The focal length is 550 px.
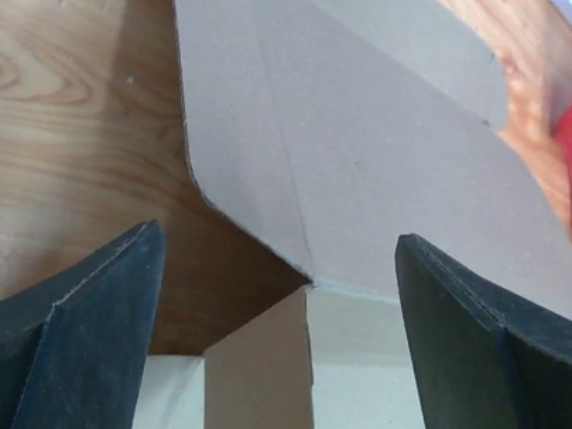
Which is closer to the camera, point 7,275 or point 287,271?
point 7,275

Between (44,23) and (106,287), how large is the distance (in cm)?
14.9

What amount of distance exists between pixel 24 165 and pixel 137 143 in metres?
0.050

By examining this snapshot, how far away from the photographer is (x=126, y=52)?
235 mm

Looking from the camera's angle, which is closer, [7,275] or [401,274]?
[401,274]

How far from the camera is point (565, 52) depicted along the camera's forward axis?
634 millimetres

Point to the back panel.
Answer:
(342, 95)

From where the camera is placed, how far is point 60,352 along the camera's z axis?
84 millimetres

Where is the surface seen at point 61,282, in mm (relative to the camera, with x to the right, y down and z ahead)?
(-41, 12, 101)

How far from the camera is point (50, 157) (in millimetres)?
215

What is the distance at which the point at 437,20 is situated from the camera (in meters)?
0.417

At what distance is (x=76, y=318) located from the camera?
3.55 inches

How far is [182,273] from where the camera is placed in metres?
0.265

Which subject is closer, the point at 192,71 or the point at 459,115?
the point at 192,71

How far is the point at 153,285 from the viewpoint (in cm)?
14.1

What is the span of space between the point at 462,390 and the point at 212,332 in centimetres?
19.8

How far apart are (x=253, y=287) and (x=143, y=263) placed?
172 mm

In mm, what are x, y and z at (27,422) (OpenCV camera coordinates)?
(-34, 27, 74)
